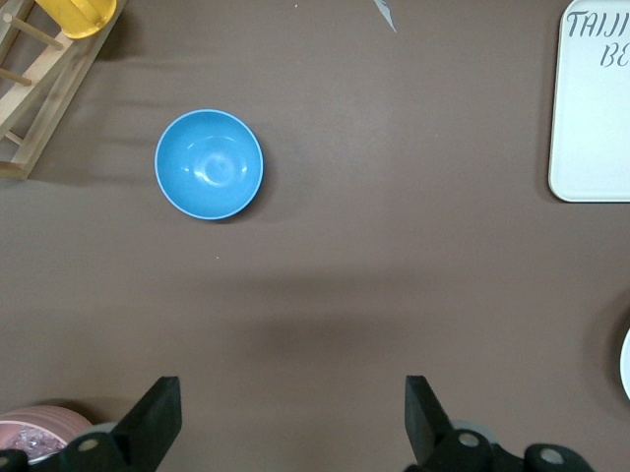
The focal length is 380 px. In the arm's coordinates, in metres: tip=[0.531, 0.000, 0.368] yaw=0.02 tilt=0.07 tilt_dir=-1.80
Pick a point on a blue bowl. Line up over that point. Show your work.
Blue bowl: at (209, 154)
Where the gripper would land: (315, 243)
Offset right in the picture ≈ -0.139 m
Offset up in the picture ≈ 0.125 m
Picture right, in the arm's axes = (cos(yaw), sin(yaw)) = (cos(0.02), sin(0.02)) = (1.000, 0.020)
Picture up, in the arm's axes = (-sin(yaw), cos(yaw)) = (-0.020, 1.000)
Move = offset right × picture right + offset up × picture up = -0.139 × (1.000, 0.020) + 0.125 × (-0.020, 1.000) = (-0.142, 0.122) m
Goal = tip + move = (0.531, 0.000) + (-0.142, 0.122) = (0.389, 0.122) m
Distance to move = √((-0.142)² + 0.122²) = 0.187 m
Lined up already (within 0.02 m)? 0.187 ≥ 0.02, so no
